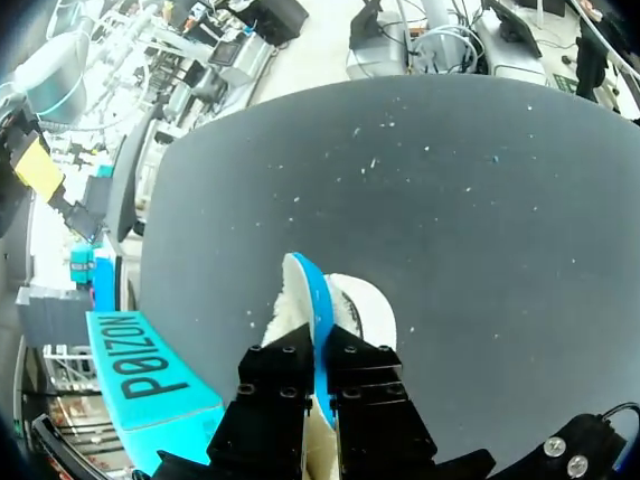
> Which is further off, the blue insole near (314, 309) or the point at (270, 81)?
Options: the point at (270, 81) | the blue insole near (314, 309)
the point at (270, 81)
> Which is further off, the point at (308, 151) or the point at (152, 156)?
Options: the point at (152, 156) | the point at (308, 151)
the point at (152, 156)
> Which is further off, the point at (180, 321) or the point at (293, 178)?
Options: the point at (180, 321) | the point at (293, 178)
the point at (180, 321)
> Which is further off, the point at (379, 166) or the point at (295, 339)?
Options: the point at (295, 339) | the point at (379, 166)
the point at (379, 166)
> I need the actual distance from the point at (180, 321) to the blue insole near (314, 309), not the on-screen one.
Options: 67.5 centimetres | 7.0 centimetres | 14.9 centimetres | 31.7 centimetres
31.7 centimetres
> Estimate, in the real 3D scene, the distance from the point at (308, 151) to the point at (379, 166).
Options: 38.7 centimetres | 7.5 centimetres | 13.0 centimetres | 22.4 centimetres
7.5 centimetres
